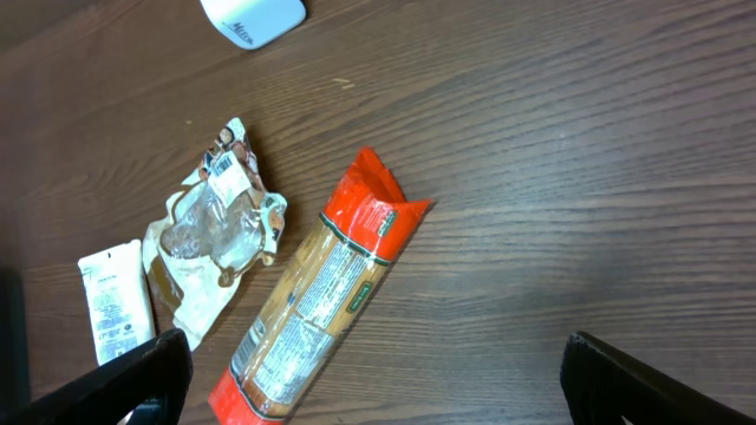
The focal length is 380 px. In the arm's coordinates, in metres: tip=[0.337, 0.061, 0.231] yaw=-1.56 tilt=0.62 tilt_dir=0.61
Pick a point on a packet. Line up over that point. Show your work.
Packet: pixel (369, 220)
Where the gripper would land: (483, 272)
Error right in the image ≈ -0.088 m
Error up in the image ≈ 0.043 m
Image right, in the arm's axes = (cos(yaw), sin(yaw)) = (cos(-1.56), sin(-1.56)) = (0.011, -1.000)
Image up, in the arm's axes = (-sin(yaw), cos(yaw)) = (1.000, 0.011)
Move = error right × image right + error up × image up = -0.088 × (0.011, -1.000) + 0.043 × (1.000, 0.011) = (0.042, 0.088) m
New position = tip + move = (0.337, 0.061) + (0.042, 0.088) = (0.379, 0.149) m
Distance to move = √(0.042² + 0.088²) = 0.098 m
Lined up before moving (within 0.02 m)? 0.098 ≥ 0.02, so no
